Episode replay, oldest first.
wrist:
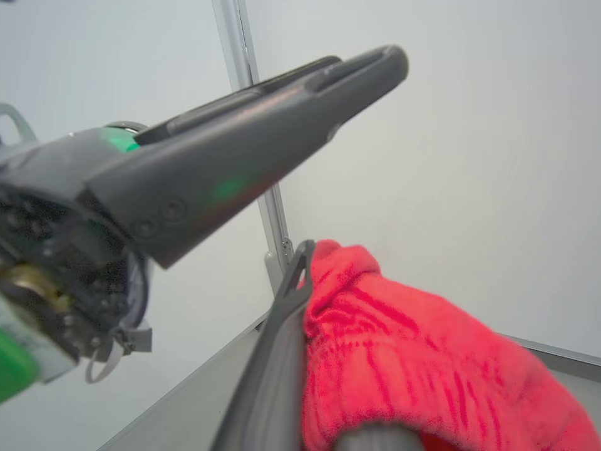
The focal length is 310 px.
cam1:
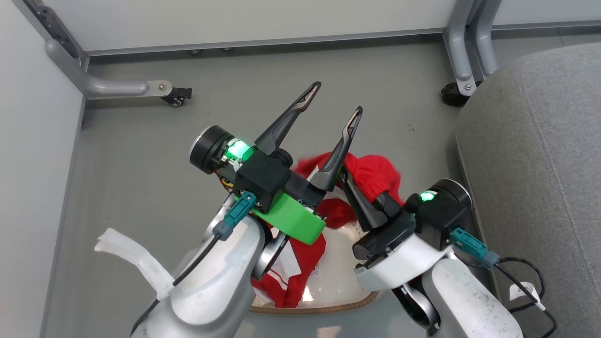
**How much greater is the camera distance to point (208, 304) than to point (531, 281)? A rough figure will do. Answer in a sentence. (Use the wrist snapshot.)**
Taking point (531, 281) as the reference, point (208, 304) is farther away by 143 millimetres.

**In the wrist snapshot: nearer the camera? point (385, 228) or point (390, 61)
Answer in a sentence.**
Checking point (385, 228) against point (390, 61), the one with less depth is point (390, 61).

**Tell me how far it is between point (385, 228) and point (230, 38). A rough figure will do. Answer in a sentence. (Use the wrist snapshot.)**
The distance from point (385, 228) to point (230, 38) is 569 millimetres.

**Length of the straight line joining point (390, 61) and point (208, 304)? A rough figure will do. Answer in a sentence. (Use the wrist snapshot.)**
A string stretched from point (390, 61) to point (208, 304) would measure 722 millimetres.

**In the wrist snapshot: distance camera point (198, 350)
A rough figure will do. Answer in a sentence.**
Measured from the camera, point (198, 350) is 720 millimetres away.

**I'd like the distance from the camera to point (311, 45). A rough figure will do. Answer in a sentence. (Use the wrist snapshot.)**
Point (311, 45) is at a depth of 687 millimetres.

